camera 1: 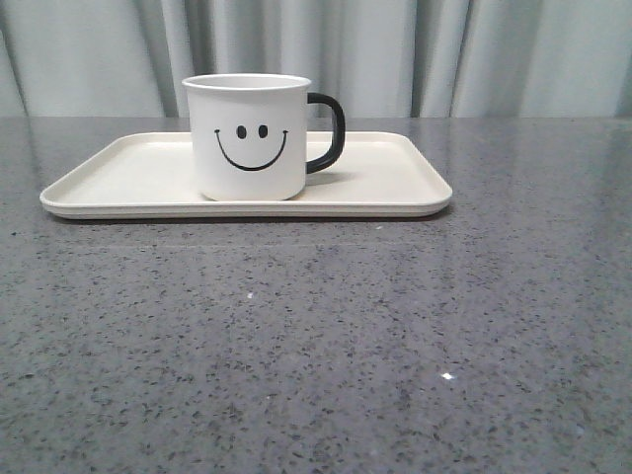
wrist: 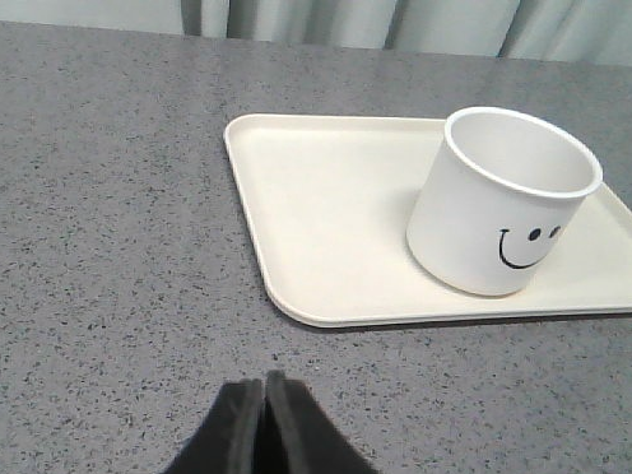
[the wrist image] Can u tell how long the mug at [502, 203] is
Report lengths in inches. around 4.6 inches
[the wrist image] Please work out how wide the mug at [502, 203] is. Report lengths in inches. around 3.2 inches
